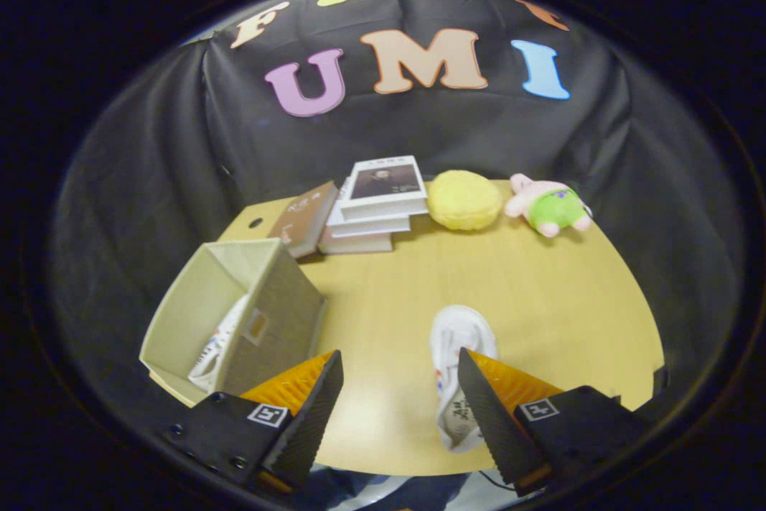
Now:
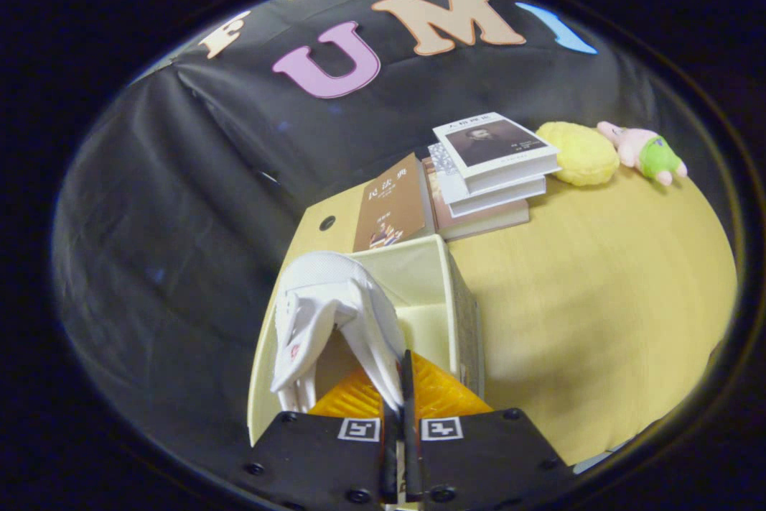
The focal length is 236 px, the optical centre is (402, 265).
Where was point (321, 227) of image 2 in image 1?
[250, 225]
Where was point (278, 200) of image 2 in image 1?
[228, 193]
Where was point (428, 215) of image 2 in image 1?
[316, 232]
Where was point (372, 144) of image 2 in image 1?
[315, 164]
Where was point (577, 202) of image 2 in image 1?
[444, 242]
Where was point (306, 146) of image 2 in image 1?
[264, 153]
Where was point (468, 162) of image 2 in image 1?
[352, 196]
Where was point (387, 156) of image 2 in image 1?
[322, 177]
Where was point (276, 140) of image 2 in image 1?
[244, 140]
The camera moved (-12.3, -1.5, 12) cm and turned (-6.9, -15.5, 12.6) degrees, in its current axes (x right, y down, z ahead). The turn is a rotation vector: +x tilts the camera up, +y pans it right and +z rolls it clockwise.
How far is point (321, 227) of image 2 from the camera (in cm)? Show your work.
Match in image 1: (250, 225)
Lens distortion: too large to triangulate
Depth by eye: about 66.5 cm
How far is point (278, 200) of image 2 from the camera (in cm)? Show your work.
Match in image 1: (228, 193)
Lens distortion: too large to triangulate
Depth by eye: about 83.3 cm
